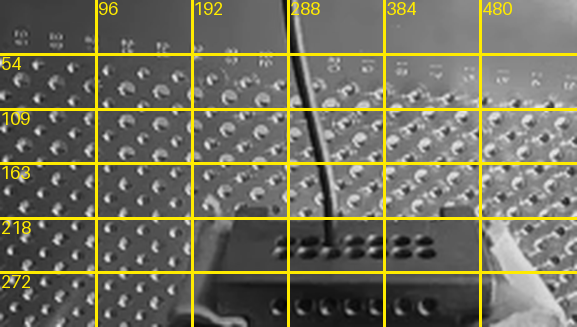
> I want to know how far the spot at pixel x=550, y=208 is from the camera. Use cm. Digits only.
45.9
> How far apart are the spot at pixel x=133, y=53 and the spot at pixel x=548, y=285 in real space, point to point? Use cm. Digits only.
29.6
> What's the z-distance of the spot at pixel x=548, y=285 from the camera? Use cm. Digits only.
47.8
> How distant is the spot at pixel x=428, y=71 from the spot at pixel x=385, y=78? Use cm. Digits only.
2.5
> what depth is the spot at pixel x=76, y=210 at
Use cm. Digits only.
47.6
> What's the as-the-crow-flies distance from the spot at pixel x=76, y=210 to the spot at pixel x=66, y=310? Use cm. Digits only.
7.1
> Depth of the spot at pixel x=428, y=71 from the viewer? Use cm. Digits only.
43.4
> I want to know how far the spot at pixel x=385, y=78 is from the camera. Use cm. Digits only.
43.7
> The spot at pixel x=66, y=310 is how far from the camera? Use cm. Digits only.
50.1
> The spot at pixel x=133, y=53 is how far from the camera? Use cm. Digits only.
44.2
